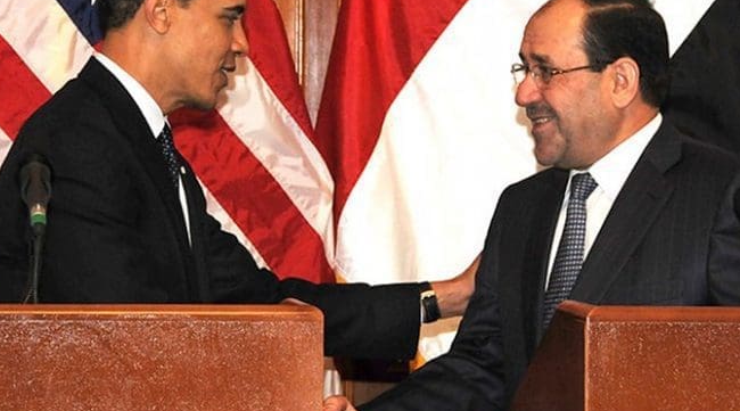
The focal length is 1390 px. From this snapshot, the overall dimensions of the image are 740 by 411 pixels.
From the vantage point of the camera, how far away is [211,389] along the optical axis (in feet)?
5.75

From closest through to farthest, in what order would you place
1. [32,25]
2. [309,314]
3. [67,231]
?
[309,314] < [67,231] < [32,25]

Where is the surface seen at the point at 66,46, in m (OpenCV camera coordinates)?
(-0.81, -0.42, 3.70)

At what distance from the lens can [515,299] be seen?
9.50ft

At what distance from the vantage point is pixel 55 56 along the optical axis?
370cm

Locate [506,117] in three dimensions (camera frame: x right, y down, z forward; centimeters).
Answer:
(38, -24, 382)

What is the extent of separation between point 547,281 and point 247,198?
1.27 m

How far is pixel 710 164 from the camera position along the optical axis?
9.05ft

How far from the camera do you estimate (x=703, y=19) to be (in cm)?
375

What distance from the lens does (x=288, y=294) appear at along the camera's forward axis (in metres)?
3.44

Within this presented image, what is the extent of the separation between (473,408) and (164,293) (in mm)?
720

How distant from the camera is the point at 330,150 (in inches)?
156

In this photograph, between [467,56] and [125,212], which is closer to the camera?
[125,212]

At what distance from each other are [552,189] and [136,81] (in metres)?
0.93

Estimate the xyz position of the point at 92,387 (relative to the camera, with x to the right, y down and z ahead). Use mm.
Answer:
(-342, 225, 1728)

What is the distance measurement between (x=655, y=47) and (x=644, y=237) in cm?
49

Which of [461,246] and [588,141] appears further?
[461,246]

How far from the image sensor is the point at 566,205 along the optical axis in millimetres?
2931

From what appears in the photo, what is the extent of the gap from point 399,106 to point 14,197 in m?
1.40

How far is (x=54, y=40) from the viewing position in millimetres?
3698

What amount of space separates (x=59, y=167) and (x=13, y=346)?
999mm

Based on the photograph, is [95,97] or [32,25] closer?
[95,97]

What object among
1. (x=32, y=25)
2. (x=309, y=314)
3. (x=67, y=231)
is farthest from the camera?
(x=32, y=25)
